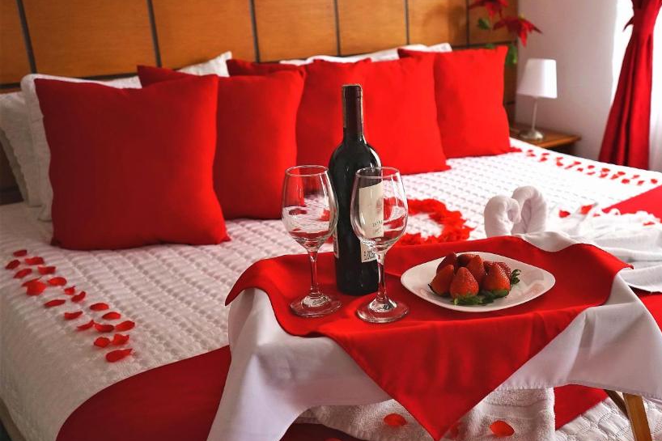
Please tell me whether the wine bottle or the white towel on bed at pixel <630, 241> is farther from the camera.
The white towel on bed.
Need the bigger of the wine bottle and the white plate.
The wine bottle.
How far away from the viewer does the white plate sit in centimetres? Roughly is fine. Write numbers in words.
One hundred twenty-one centimetres.
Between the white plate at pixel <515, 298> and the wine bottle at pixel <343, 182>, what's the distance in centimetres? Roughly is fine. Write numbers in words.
Twenty-nine centimetres.
